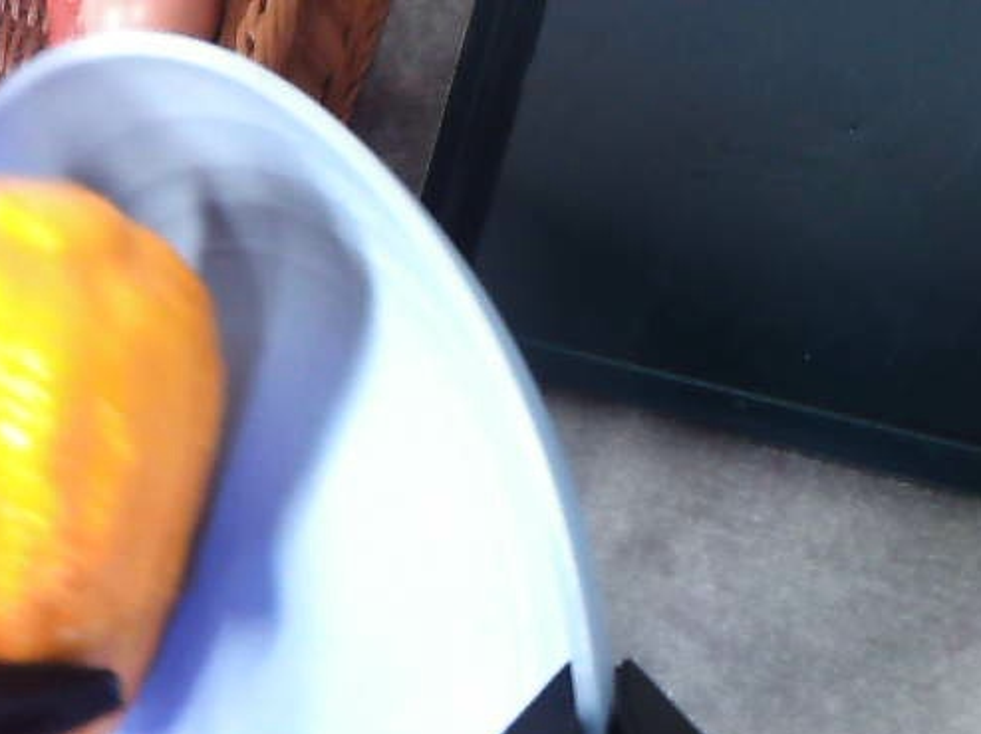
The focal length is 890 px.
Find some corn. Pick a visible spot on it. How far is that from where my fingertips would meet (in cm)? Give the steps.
Where the fingertips would meet: at (602, 688), depth ≈ 12.3 cm
Corn: at (54, 457), depth ≈ 13.1 cm
Ahead = object depth - fingertip depth = 13.1 - 12.3 = 0.8 cm
Right of the fingertips ≈ -8.0 cm
Down from the fingertips ≈ -3.2 cm
Distance = √(ahead² + right² + down²) = √(0.8² + (-8.0)² + (-3.2)²) = 8.7 cm
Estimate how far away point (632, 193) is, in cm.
26.3
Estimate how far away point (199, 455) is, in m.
0.158
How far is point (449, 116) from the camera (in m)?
0.297
